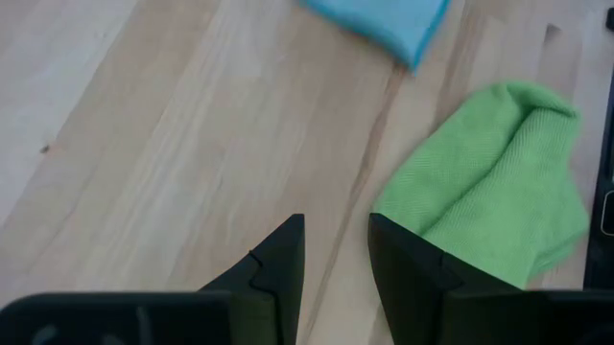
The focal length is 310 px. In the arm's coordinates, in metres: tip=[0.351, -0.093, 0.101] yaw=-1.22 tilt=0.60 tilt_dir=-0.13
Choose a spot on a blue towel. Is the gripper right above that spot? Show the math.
Blue towel: pixel (397, 22)
Spot straight below the gripper: (278, 230)
Gap right in the image ~ 0.097 m
Gap up in the image ~ 0.171 m
Image right, in the arm's axes = (cos(yaw), sin(yaw)) = (cos(-1.22), sin(-1.22)) = (0.344, -0.939)
Image up, in the arm's axes = (-sin(yaw), cos(yaw)) = (0.939, 0.344)
Move = gap right * image right + gap up * image up = 0.097 * (0.344, -0.939) + 0.171 * (0.939, 0.344) = (0.194, -0.032) m
Goal = tip + move = (0.351, -0.093) + (0.194, -0.032) = (0.545, -0.125) m
Length of the move = sqrt(0.194**2 + (-0.032)**2) = 0.197 m
Lined up (within 0.02 m)? 0.197 >= 0.02, so no
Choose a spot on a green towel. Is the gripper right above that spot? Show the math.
Green towel: pixel (481, 193)
Spot straight below the gripper: (278, 230)
Gap right in the image ~ 0.146 m
Gap up in the image ~ 0.026 m
Image right, in the arm's axes = (cos(yaw), sin(yaw)) = (cos(-1.22), sin(-1.22)) = (0.344, -0.939)
Image up, in the arm's axes = (-sin(yaw), cos(yaw)) = (0.939, 0.344)
Move = gap right * image right + gap up * image up = 0.146 * (0.344, -0.939) + 0.026 * (0.939, 0.344) = (0.075, -0.128) m
Goal = tip + move = (0.351, -0.093) + (0.075, -0.128) = (0.426, -0.221) m
Length of the move = sqrt(0.075**2 + (-0.128)**2) = 0.148 m
Lined up (within 0.02 m)? 0.148 >= 0.02, so no
